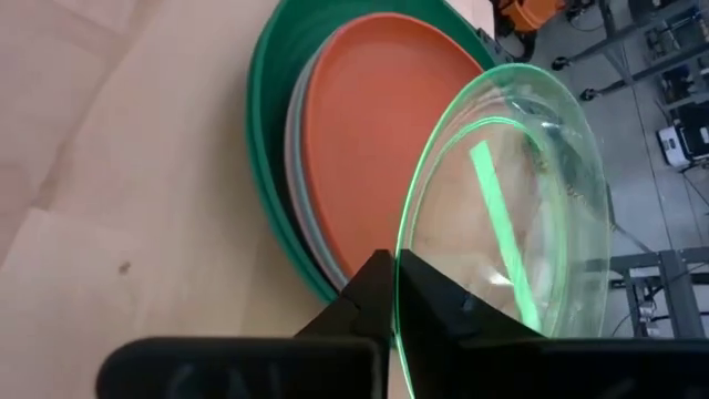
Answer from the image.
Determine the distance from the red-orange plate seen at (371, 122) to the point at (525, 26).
around 278.8 cm
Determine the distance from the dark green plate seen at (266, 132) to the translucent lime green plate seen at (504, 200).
around 11.0 cm
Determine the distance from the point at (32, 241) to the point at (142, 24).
around 10.9 cm
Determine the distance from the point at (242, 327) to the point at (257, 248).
around 3.8 cm
